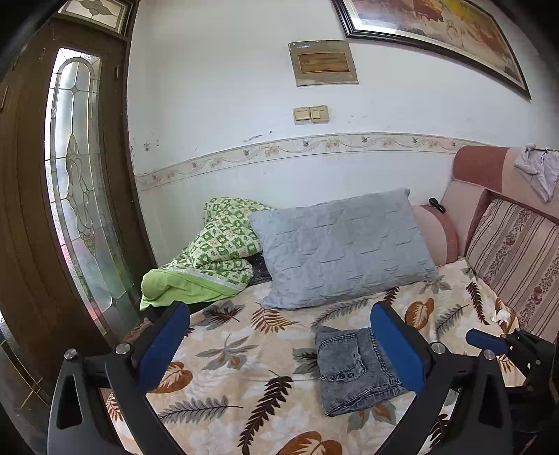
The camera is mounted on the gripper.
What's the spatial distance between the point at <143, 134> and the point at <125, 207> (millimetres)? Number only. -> 475
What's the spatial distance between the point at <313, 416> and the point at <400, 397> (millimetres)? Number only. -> 192
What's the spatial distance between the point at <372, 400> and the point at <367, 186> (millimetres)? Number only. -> 957
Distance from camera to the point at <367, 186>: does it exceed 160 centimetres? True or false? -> False.
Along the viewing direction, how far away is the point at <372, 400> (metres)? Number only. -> 0.306
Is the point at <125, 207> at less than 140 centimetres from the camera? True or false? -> True.
